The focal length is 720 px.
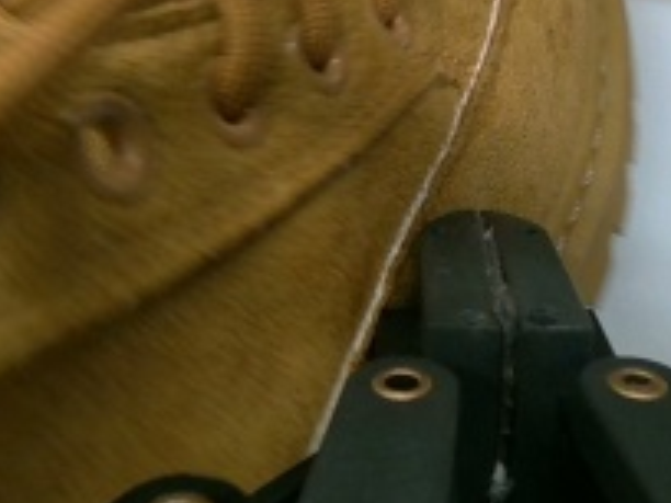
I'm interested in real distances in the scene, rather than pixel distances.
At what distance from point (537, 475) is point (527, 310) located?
0.02 metres

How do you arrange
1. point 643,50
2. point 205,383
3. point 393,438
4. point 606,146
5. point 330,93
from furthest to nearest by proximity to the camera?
1. point 643,50
2. point 606,146
3. point 330,93
4. point 205,383
5. point 393,438

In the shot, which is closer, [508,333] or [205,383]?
[508,333]

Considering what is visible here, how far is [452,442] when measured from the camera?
6.5 cm

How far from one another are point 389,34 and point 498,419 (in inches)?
3.52

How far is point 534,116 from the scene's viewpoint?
0.475ft

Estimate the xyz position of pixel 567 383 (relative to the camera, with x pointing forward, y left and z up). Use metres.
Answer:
(0.079, -0.026, -0.015)

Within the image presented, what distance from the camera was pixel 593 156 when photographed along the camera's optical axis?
6.19 inches

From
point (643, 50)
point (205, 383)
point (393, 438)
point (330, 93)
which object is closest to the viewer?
point (393, 438)

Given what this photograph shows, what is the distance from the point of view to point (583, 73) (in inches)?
6.06

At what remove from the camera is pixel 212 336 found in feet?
0.39

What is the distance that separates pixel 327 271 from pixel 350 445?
62mm

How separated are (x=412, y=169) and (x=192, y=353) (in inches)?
2.05

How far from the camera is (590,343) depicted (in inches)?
3.12

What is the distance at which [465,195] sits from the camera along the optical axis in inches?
5.38

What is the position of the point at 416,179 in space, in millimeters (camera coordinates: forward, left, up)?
(135, -16, 14)

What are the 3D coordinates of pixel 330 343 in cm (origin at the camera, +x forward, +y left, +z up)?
(12.2, 0.0, -1.5)

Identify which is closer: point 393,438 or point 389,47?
point 393,438

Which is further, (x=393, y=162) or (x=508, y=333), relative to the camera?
(x=393, y=162)

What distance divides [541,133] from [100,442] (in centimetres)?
10.0

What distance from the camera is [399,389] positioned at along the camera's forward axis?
0.250ft

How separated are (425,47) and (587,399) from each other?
93 millimetres

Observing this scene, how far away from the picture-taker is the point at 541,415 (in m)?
0.08
